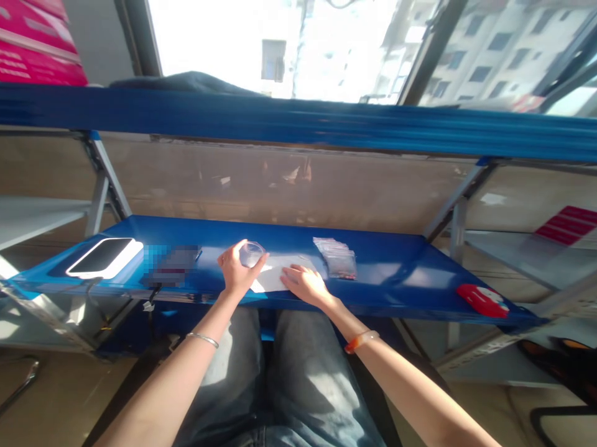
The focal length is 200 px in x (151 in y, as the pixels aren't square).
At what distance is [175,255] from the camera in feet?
1.503

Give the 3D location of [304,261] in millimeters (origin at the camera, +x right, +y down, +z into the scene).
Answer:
(14, 136, 544)

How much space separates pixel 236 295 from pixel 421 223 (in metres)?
1.032

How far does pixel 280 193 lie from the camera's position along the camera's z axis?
4.051ft

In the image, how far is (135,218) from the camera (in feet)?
2.237

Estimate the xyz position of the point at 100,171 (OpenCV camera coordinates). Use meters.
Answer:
(-0.624, -0.221, 0.548)

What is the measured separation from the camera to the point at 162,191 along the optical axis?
119.6 cm

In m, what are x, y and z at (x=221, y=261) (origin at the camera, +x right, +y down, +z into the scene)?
(-0.166, 0.110, 0.405)

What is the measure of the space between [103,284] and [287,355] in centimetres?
43.9

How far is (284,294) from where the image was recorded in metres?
0.431

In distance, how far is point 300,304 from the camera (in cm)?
45.4

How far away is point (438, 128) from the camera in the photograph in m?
0.221

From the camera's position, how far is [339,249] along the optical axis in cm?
58.8

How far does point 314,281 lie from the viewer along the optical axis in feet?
1.384
